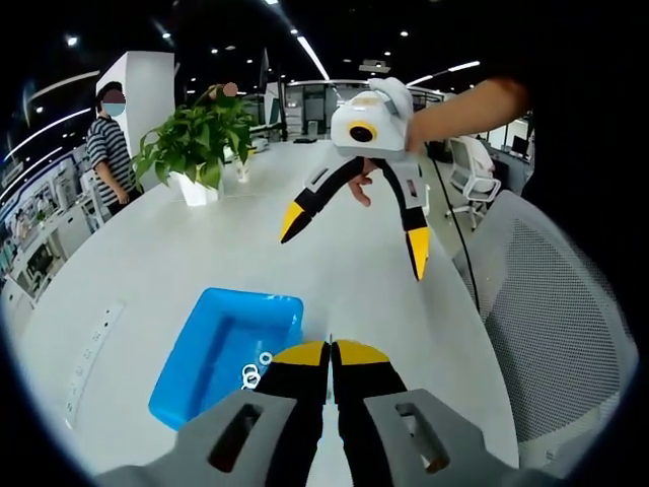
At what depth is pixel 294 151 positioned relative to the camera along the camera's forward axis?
115.4 centimetres

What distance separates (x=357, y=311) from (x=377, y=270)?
88 mm

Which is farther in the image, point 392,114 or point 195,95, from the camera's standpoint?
point 195,95

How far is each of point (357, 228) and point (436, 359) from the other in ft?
0.951

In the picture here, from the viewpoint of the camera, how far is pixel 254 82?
3.715 metres

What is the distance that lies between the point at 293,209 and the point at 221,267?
0.185m

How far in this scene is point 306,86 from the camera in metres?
4.541

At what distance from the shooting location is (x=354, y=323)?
0.247m

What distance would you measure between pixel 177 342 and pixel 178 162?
0.427 meters

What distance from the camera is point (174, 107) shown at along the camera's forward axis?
84.68 inches

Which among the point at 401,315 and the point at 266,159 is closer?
the point at 401,315

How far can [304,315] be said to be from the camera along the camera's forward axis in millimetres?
258

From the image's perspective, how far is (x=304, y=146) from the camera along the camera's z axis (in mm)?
1289

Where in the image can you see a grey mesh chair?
(567,305)

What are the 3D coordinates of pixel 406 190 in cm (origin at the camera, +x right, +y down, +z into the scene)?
(8.0, -5.5, 20.5)

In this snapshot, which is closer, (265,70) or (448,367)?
(448,367)

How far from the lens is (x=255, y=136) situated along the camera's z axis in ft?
3.922

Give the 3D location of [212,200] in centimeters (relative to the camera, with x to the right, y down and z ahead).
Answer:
(-35.1, -13.2, 57.3)
